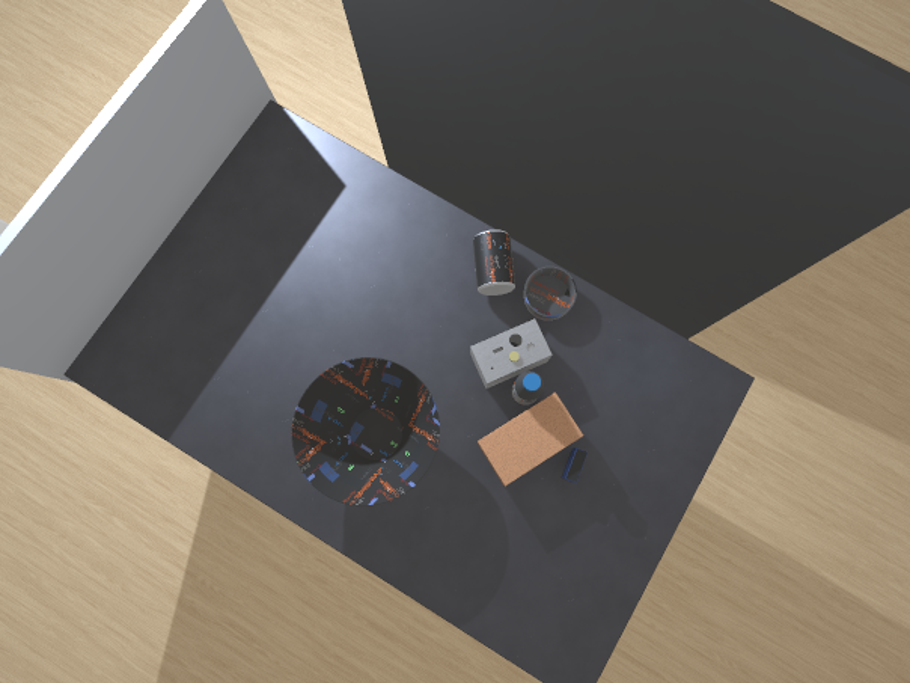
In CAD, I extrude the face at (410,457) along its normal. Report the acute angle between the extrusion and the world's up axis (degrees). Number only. 54
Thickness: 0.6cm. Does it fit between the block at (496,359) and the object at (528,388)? Yes.
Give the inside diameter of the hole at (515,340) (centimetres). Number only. 2.4
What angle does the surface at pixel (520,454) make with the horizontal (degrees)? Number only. 0
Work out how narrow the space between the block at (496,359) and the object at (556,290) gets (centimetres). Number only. 2.1
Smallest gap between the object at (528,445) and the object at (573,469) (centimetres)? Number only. 1.2
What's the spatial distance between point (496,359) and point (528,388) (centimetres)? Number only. 10.6
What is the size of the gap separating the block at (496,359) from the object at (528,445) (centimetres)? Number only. 6.4
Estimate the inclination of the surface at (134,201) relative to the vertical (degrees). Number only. 0
